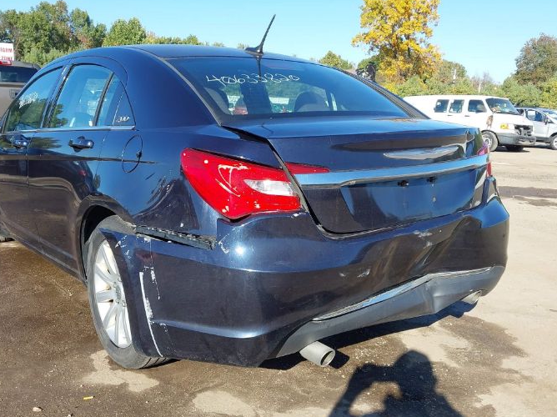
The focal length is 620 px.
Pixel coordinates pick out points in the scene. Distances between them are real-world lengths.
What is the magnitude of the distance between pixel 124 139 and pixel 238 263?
39.8 inches

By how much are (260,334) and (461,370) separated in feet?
4.63

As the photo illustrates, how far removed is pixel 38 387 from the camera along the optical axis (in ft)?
9.80

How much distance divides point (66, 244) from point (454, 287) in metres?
2.19

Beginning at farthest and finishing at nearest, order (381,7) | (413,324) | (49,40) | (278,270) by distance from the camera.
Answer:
(49,40)
(381,7)
(413,324)
(278,270)

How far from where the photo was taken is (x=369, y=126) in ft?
9.29

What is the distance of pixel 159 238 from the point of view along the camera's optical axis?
8.65ft

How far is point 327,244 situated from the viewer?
248 centimetres

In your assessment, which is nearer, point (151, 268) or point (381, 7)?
point (151, 268)

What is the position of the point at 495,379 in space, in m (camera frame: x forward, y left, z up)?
(3.22, -1.13, -0.89)

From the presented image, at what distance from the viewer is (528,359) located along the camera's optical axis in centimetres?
350

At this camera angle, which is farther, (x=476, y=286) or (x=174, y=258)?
(x=476, y=286)

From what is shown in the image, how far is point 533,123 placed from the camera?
2283cm

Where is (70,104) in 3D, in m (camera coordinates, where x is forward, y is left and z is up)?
(3.85, 1.29, 0.64)

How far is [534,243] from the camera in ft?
21.3

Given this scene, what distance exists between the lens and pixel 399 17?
40.1 meters

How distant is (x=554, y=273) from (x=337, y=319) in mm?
3521

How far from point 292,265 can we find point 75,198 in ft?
4.95

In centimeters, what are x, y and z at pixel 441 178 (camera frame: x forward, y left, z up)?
(292, -76, 14)

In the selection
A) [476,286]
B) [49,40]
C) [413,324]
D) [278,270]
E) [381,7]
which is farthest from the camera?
[49,40]

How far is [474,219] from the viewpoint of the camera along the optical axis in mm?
3047

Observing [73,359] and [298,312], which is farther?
[73,359]

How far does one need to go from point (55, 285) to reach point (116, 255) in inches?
78.2
